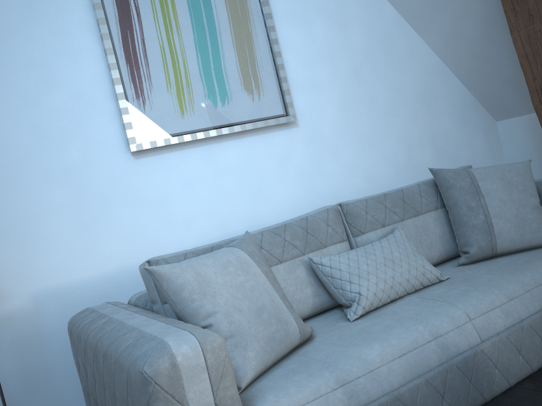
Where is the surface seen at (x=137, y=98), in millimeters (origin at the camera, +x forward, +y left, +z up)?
(2725, 646, 506)

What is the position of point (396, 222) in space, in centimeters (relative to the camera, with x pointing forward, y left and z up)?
(266, -60, -9)

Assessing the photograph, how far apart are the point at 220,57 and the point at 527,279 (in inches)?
71.9

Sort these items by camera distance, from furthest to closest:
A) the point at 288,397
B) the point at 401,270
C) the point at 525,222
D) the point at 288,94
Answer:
the point at 288,94, the point at 525,222, the point at 401,270, the point at 288,397

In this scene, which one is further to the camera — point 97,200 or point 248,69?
point 248,69

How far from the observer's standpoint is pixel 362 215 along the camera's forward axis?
2.60 meters

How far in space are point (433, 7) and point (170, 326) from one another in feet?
9.04

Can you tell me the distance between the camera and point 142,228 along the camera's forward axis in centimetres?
273

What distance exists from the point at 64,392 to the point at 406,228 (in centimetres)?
172

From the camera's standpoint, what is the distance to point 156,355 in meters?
1.44

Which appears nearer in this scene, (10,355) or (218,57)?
(10,355)

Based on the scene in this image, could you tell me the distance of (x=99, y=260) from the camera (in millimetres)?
2620

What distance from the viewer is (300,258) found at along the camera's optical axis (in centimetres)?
236

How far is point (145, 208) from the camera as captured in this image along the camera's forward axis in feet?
9.00

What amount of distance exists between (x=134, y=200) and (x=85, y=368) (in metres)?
0.90

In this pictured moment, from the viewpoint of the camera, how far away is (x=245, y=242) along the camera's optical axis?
7.04ft

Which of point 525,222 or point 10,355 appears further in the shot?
point 525,222

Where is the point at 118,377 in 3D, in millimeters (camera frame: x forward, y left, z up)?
(1591, 427, -490)

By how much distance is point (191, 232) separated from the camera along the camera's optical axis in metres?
2.85

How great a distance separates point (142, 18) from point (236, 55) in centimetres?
52

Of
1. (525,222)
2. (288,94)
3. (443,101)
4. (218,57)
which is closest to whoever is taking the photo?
(525,222)

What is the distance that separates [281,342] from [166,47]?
64.8 inches

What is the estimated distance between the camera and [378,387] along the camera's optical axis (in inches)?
70.6
